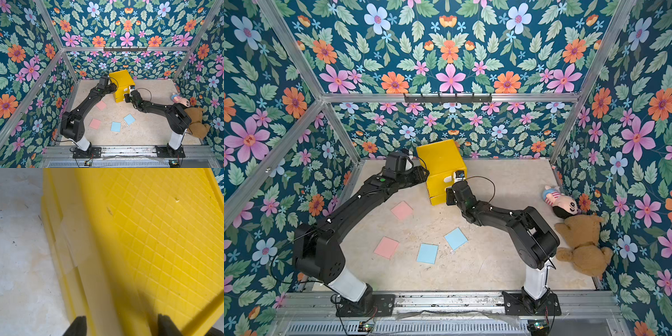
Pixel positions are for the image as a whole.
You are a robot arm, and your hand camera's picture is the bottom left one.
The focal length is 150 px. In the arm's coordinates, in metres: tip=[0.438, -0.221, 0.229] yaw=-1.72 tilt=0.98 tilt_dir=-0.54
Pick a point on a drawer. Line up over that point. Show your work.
Drawer: pixel (148, 208)
Going straight down, the gripper lands at: (124, 323)
Gap right in the image ≈ 0.016 m
Gap up in the image ≈ 0.079 m
Image right, in the arm's axes = (cos(yaw), sin(yaw)) = (cos(-1.72), sin(-1.72)) = (-0.149, -0.989)
Image up, in the arm's axes = (-sin(yaw), cos(yaw)) = (0.989, -0.149)
Move = gap right × image right + gap up × image up = 0.016 × (-0.149, -0.989) + 0.079 × (0.989, -0.149) = (0.076, -0.028) m
Target = tip + move = (0.438, -0.221) + (0.076, -0.028) = (0.514, -0.249) m
Length of the move = √(0.076² + (-0.028)²) = 0.081 m
Lined up before moving (within 0.02 m)? 0.081 ≥ 0.02, so no
